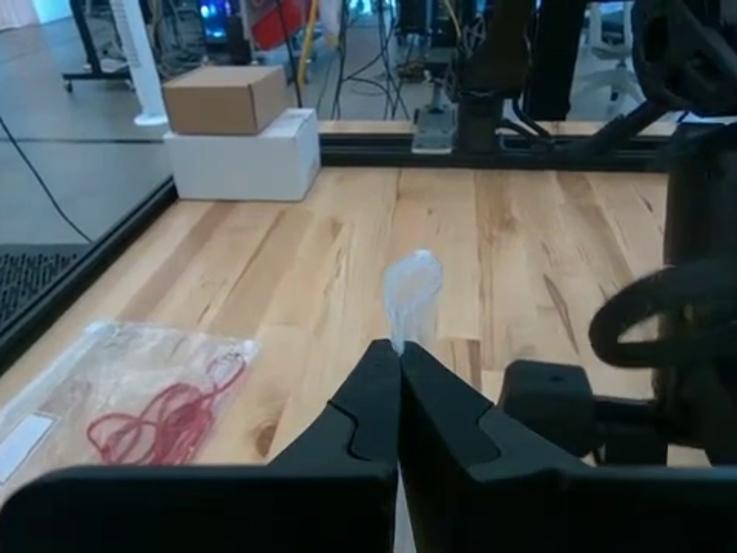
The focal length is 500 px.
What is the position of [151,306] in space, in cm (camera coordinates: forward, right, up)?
(43.3, -19.3, -2.7)

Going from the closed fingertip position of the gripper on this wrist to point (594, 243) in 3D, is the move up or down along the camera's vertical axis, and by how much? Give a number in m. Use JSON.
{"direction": "up", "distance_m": 0.052}

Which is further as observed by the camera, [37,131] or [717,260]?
[37,131]

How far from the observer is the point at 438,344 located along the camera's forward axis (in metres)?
0.382

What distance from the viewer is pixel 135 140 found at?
10.021 feet

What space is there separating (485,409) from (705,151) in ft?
0.589

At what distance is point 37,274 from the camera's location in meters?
0.758

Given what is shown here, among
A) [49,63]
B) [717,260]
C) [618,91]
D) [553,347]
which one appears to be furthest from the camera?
[49,63]

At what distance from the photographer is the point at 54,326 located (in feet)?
1.363

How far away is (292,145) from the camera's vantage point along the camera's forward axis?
0.545 meters

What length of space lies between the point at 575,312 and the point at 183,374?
31.0cm

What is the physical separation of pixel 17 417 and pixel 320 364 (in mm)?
213

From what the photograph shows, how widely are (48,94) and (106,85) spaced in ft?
1.445

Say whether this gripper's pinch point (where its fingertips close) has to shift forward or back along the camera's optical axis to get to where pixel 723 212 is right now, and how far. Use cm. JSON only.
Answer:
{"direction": "forward", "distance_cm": 7.8}

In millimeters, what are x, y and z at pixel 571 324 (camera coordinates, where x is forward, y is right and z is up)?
(394, 159, -38)

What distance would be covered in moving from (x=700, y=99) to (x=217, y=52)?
408.3 cm

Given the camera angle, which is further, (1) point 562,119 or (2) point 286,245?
(1) point 562,119

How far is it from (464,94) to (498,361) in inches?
13.97

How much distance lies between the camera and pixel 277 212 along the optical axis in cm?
56.8

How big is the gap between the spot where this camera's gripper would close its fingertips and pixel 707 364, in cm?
14.6

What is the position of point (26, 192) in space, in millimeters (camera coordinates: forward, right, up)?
(2518, -1784, 437)

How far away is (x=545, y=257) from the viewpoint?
1.550 feet

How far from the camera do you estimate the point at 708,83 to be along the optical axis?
0.179 m

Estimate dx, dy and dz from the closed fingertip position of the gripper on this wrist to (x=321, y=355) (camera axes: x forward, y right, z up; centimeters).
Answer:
(26.7, -4.2, -4.0)

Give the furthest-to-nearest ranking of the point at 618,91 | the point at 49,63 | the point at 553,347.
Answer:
the point at 49,63, the point at 618,91, the point at 553,347

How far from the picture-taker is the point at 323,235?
522 mm

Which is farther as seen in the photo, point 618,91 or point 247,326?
point 618,91
